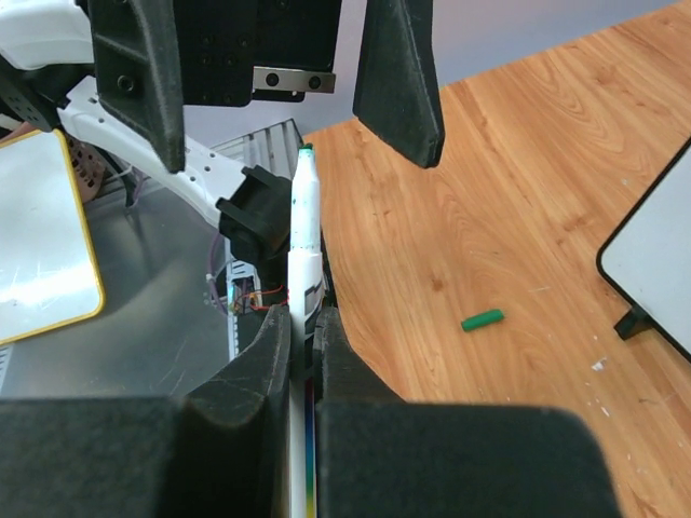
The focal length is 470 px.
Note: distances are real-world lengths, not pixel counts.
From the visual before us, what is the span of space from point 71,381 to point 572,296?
23.64 inches

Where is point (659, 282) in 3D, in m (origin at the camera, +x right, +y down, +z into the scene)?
(0.273, 0.020, 0.411)

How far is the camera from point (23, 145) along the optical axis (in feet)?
2.074

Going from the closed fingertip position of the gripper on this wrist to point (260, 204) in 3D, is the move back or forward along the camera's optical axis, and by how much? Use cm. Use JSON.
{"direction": "forward", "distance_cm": 32.4}

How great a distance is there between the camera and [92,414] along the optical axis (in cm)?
3.3

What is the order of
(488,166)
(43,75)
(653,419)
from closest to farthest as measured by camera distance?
(653,419), (43,75), (488,166)

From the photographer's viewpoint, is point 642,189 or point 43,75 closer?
point 43,75

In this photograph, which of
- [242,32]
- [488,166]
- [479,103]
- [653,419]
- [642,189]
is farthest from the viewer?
[479,103]

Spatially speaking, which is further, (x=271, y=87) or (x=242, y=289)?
(x=242, y=289)

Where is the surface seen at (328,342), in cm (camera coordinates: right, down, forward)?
(-0.4, 2.0, 10.9)

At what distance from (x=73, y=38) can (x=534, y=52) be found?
678 millimetres

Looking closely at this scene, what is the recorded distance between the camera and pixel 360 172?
0.664m

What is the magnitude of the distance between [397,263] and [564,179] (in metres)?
0.224

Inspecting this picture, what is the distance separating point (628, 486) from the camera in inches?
14.70

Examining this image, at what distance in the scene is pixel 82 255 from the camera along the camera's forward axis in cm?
61.9

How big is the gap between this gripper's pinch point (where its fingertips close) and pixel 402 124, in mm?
76

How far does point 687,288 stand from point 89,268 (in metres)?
0.671

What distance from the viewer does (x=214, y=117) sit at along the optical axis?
749mm

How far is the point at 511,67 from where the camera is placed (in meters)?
0.710

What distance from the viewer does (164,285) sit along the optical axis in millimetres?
633

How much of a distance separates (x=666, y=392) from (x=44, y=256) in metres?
0.734

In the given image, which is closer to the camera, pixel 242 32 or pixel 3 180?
pixel 242 32

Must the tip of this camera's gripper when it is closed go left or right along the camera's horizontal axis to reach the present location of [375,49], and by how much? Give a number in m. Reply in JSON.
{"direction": "right", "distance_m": 0.023}

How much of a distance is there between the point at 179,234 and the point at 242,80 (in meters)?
0.535

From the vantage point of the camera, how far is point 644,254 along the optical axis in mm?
421

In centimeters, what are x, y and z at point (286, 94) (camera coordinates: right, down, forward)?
(-2.7, -7.5, 20.9)

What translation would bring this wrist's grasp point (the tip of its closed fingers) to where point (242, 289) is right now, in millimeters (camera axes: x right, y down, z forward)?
(-120, 21, 440)
